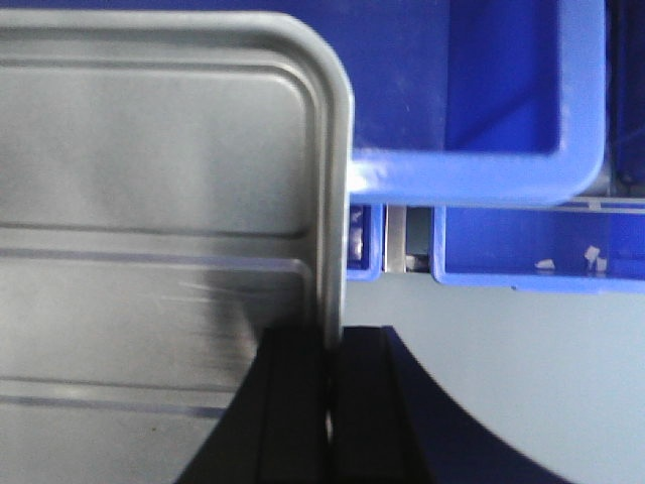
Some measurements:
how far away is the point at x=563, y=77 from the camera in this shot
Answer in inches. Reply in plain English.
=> Seen from the camera, the point at x=563, y=77 lies at a depth of 6.6 inches.
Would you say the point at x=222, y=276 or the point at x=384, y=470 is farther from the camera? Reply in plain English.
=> Checking the point at x=222, y=276 against the point at x=384, y=470, the farther from the camera turns out to be the point at x=222, y=276.
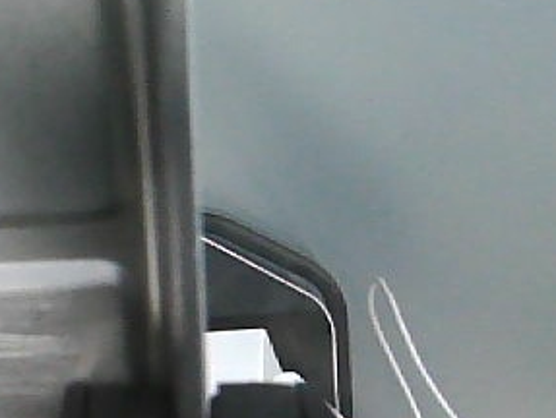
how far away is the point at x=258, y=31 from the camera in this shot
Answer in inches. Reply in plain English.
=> Seen from the camera, the point at x=258, y=31 lies at a depth of 38.7 inches.
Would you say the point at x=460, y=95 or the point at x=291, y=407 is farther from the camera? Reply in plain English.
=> Checking the point at x=460, y=95 against the point at x=291, y=407, the farther from the camera turns out to be the point at x=460, y=95.
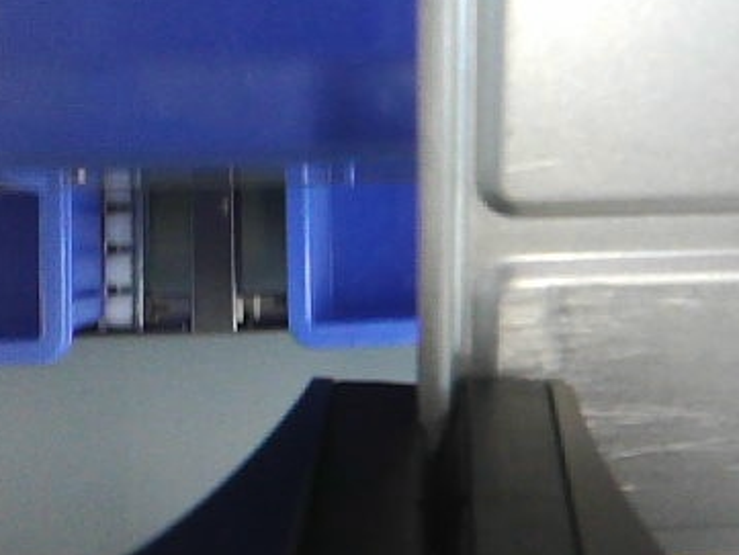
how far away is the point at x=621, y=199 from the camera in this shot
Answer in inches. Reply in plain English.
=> Seen from the camera, the point at x=621, y=199 lies at a depth of 4.7 inches.
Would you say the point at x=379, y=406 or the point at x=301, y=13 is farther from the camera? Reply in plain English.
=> Checking the point at x=379, y=406 against the point at x=301, y=13, the farther from the camera turns out to be the point at x=301, y=13.
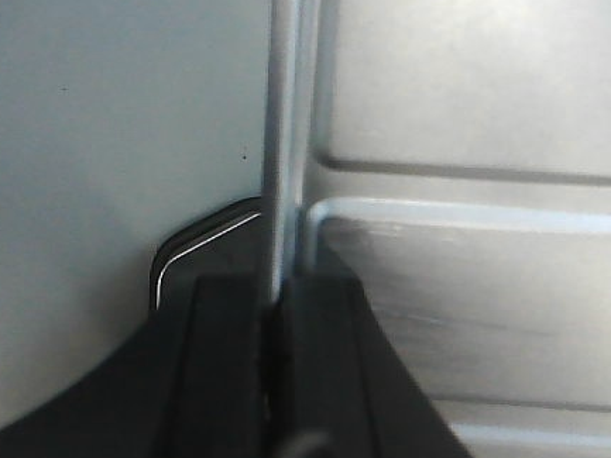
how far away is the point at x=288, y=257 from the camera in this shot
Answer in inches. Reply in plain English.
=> Seen from the camera, the point at x=288, y=257 lies at a depth of 4.5 inches.
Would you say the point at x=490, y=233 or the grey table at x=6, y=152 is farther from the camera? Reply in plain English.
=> Checking the point at x=490, y=233 against the grey table at x=6, y=152, the farther from the camera turns out to be the grey table at x=6, y=152.
